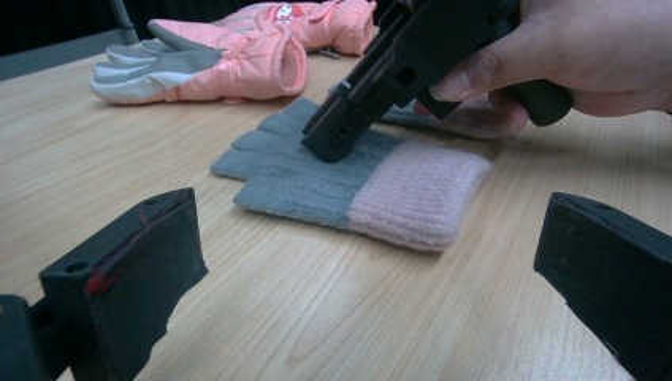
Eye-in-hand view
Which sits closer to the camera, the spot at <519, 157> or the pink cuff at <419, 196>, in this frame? Going with the pink cuff at <419, 196>.
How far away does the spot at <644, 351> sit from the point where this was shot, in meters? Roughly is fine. The spot at <644, 351> sits about 0.06 m away.
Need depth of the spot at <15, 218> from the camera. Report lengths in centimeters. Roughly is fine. Approximately 20 cm.
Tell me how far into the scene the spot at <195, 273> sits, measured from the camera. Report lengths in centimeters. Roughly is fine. About 9 cm from the camera.
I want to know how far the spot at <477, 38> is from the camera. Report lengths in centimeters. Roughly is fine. 16 cm from the camera.
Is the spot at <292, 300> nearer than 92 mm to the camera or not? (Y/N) N
